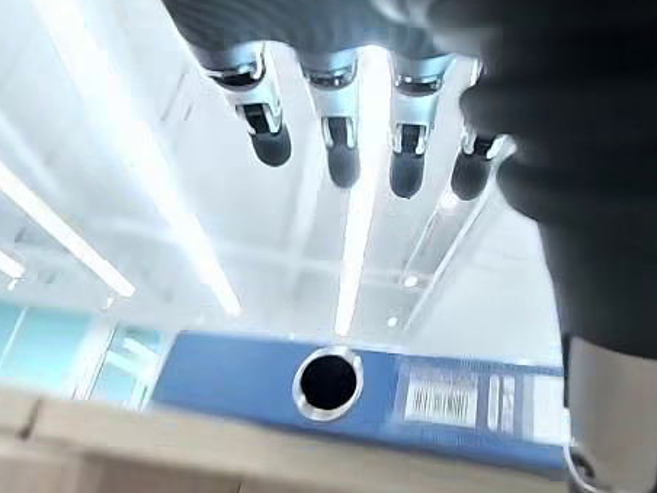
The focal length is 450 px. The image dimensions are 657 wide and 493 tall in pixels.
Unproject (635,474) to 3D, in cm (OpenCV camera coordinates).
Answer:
(5.3, 3.9, 7.1)

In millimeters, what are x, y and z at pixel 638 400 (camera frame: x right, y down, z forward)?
(48, 24, 65)

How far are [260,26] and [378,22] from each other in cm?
2.2

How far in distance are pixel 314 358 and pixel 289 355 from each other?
13 mm

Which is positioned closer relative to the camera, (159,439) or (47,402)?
(47,402)

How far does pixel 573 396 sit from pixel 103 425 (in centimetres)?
16.9

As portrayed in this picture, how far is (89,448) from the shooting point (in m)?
0.17

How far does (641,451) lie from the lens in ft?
0.23

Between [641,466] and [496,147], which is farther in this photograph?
[496,147]

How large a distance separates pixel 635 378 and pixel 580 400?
0.044ft

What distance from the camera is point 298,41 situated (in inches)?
3.69

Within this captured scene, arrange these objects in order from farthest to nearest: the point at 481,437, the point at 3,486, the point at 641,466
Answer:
the point at 481,437, the point at 3,486, the point at 641,466

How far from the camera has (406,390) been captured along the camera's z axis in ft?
0.62

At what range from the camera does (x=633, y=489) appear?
0.237 feet

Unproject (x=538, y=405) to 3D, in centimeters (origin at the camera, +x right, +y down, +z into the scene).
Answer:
(8.5, 6.4, 17.2)

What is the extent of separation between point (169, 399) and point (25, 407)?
6.6 centimetres

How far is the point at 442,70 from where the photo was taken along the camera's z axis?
136 mm

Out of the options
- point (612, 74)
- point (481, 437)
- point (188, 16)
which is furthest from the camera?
point (481, 437)

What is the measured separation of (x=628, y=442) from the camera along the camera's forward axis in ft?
0.23

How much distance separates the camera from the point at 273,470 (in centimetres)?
19.1

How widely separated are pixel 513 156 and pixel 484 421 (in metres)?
0.14

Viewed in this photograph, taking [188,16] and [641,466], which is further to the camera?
[188,16]

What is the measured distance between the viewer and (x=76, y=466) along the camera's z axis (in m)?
0.17
